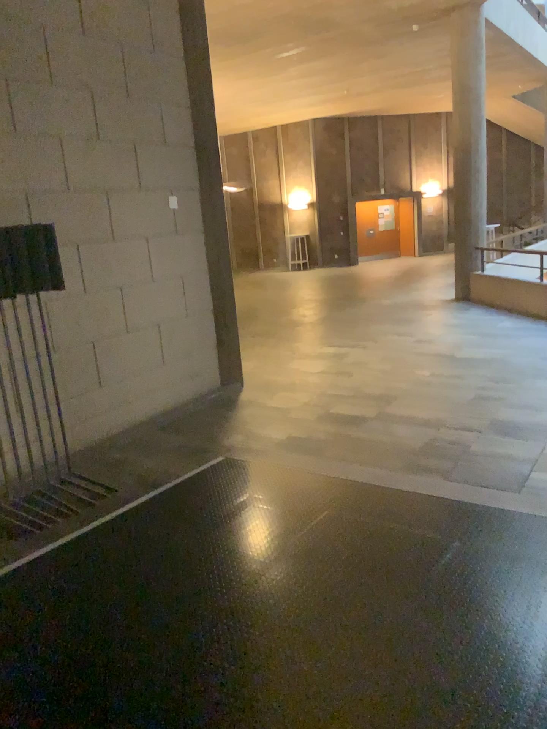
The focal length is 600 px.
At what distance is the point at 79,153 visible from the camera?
4770mm

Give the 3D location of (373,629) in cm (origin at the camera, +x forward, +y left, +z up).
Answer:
(240, -40, -108)

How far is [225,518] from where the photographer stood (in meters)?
3.48

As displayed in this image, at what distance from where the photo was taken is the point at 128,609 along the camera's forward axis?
2627 mm

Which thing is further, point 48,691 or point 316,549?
point 316,549

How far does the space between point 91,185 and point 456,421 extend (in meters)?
3.52

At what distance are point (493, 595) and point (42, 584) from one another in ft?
6.73

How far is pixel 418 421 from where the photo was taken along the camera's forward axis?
497 centimetres

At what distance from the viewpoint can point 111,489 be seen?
407cm

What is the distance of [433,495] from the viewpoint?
3650mm

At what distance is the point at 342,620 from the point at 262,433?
8.45ft

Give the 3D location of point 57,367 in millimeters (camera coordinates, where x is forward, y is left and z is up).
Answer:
(4754, 1693, -86)

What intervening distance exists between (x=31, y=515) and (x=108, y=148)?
2979 mm

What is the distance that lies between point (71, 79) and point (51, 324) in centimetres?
189

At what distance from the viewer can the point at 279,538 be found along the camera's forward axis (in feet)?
10.5

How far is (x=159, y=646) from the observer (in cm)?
237

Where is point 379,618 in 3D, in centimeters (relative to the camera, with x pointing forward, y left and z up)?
(247, -44, -107)

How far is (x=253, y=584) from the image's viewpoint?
2.77m

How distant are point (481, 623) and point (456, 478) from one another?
5.05 ft
